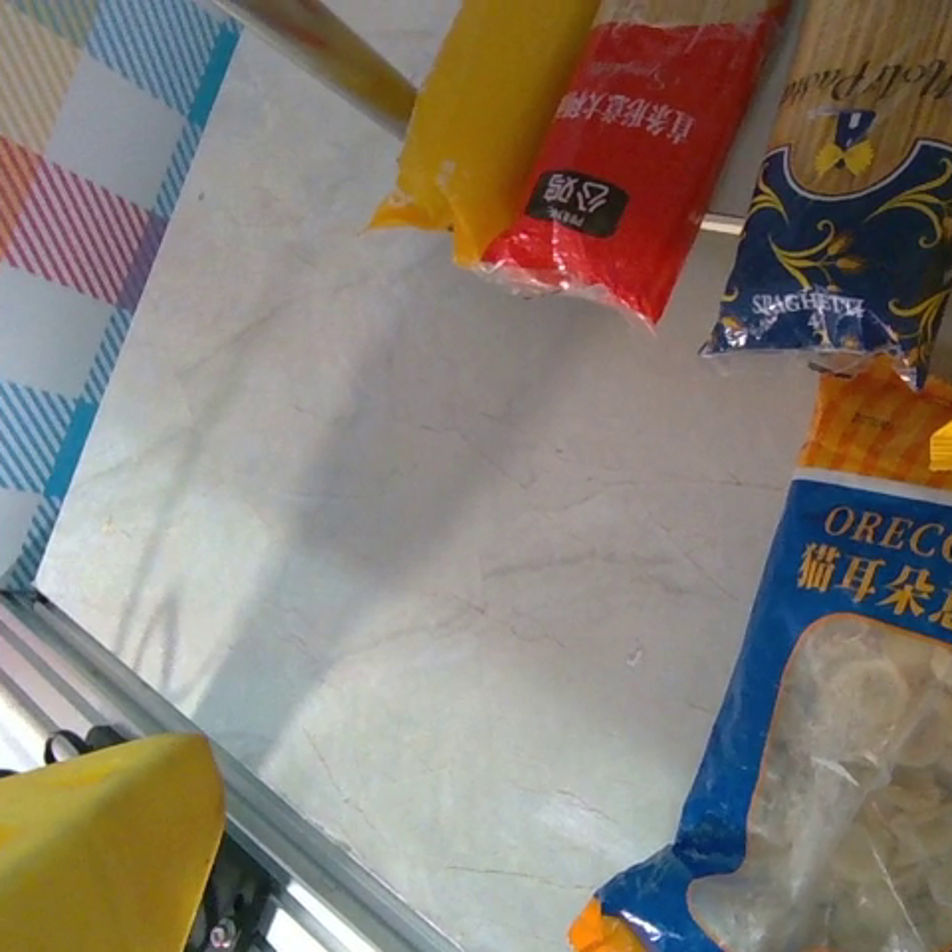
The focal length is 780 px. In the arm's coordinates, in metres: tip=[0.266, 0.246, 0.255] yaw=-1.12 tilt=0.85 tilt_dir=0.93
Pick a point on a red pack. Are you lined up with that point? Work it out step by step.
Red pack: pixel (653, 110)
Where the gripper would land if lowered straight down: (858, 721)
Offset right in the picture ≈ -0.043 m
Offset up in the picture ≈ 0.215 m
Picture right, in the arm's axes = (cos(yaw), sin(yaw)) = (cos(-1.12), sin(-1.12)) = (0.436, -0.900)
Picture up, in the arm's axes = (-sin(yaw), cos(yaw)) = (0.900, 0.436)
Move = offset right * picture right + offset up * picture up = -0.043 * (0.436, -0.900) + 0.215 * (0.900, 0.436) = (0.175, 0.132) m
New position = tip + move = (0.266, 0.246) + (0.175, 0.132) = (0.441, 0.378) m
Distance to move = sqrt(0.175^2 + 0.132^2) = 0.219 m
Lined up (within 0.02 m)? 0.219 >= 0.02, so no
